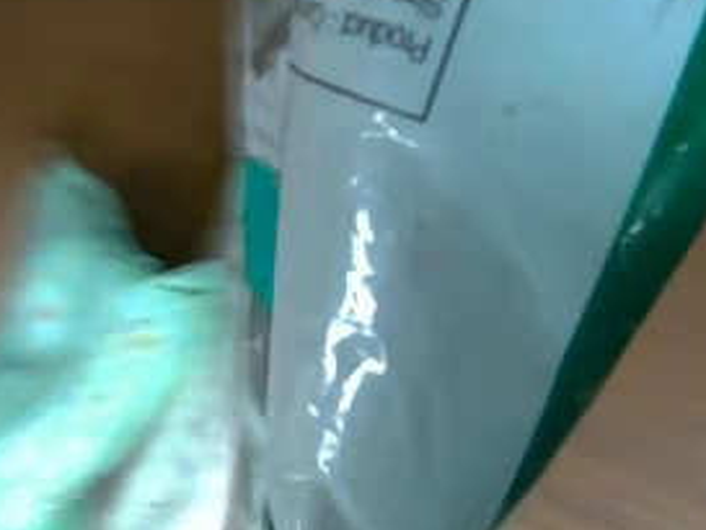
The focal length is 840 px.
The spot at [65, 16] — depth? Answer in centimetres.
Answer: 28.7 cm
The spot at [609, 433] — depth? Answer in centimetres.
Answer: 25.8 cm
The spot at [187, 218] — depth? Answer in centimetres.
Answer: 28.0 cm
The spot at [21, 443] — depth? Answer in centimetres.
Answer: 24.0 cm
